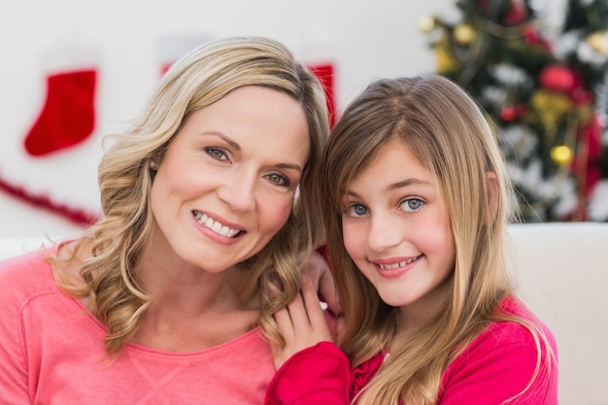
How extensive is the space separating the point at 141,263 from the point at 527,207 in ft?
7.14

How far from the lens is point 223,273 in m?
1.90

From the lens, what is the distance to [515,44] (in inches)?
131

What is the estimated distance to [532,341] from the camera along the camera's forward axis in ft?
4.78

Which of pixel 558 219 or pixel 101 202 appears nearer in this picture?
pixel 101 202

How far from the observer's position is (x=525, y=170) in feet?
11.5

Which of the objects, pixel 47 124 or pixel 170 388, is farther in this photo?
pixel 47 124

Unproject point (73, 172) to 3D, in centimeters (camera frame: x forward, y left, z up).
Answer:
(395, 111, 14)

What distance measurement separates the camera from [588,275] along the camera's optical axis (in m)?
1.99

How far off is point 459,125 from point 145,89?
2675mm

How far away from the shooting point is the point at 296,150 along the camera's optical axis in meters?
1.63

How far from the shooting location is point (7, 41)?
384 cm

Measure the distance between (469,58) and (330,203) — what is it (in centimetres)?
192

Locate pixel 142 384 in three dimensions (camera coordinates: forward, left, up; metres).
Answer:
(1.67, 0.33, -0.37)

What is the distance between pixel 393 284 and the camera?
62.0 inches

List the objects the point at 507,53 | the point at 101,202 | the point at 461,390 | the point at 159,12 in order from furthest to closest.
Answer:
the point at 159,12 > the point at 507,53 > the point at 101,202 > the point at 461,390

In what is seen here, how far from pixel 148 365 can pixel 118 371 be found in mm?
60

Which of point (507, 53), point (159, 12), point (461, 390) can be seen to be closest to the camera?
point (461, 390)

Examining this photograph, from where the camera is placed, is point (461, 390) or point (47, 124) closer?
point (461, 390)

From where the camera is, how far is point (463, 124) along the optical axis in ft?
5.18

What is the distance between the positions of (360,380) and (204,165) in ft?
1.78

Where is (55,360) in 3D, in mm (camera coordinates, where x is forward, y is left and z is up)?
(1656, 500, -319)

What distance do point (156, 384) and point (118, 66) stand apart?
8.45 ft
